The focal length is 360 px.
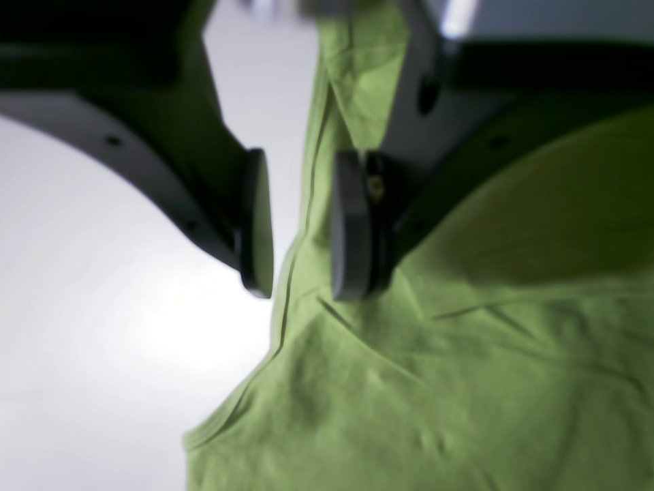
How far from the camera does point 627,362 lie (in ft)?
0.407

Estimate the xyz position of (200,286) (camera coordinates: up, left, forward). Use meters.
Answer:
(-0.023, 0.071, 0.199)

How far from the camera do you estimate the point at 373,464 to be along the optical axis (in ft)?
0.494

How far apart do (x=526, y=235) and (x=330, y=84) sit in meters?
0.108

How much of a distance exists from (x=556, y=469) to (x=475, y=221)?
0.289ft

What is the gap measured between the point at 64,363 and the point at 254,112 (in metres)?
0.207

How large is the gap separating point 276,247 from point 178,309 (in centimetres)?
7.2

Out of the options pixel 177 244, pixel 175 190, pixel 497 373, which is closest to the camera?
pixel 175 190

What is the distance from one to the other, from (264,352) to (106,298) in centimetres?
12.4

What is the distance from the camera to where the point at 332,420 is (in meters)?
0.159

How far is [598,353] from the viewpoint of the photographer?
12.7 cm

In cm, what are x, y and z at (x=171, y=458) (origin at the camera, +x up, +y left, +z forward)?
(-11.4, 8.3, 19.2)

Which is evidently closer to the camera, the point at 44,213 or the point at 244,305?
the point at 244,305

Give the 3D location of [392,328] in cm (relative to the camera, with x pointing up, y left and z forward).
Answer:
(-3.4, -2.7, 15.3)

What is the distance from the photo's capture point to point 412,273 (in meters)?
0.152

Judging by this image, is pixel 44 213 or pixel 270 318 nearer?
pixel 270 318

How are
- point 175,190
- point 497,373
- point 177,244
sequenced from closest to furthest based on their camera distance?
point 175,190
point 497,373
point 177,244

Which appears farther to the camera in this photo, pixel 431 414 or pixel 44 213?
pixel 44 213

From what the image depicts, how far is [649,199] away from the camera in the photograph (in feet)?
0.418

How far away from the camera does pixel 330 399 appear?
16.0 cm

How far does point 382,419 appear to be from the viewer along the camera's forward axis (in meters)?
0.151

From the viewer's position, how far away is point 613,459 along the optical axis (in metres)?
0.122

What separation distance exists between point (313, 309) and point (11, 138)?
320mm
